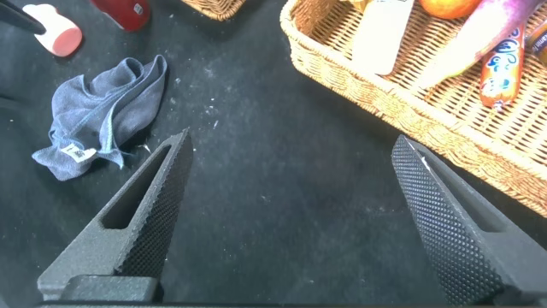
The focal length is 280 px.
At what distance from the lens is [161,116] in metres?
0.36

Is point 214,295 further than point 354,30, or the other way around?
point 354,30

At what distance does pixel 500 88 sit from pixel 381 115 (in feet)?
0.33

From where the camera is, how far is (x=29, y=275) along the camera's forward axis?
0.34 meters

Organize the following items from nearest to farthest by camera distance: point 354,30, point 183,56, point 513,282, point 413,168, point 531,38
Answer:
point 513,282 → point 413,168 → point 531,38 → point 354,30 → point 183,56

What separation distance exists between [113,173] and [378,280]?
0.33 metres

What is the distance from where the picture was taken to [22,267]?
1.141ft

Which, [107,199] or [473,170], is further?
[107,199]

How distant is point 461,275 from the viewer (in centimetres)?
7.8

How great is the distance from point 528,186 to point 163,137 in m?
0.37

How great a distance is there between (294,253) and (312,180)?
7.6 centimetres

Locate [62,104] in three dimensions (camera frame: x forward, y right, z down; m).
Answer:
(0.360, -0.273, -0.069)

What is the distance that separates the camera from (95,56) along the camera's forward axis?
1.353 ft

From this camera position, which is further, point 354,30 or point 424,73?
point 354,30

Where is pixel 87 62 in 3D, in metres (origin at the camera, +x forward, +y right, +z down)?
(0.414, -0.277, -0.143)

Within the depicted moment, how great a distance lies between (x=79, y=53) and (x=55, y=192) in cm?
21.3

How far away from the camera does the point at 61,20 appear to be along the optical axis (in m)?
0.41

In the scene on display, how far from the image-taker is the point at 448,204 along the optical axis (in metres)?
0.09

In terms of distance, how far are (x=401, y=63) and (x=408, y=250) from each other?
18.9cm

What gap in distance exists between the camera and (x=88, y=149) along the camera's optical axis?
0.33 m

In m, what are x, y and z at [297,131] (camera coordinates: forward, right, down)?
(0.309, 0.028, -0.029)

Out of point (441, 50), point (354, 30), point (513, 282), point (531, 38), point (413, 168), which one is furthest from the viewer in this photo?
point (354, 30)

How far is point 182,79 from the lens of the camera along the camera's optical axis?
1.193ft
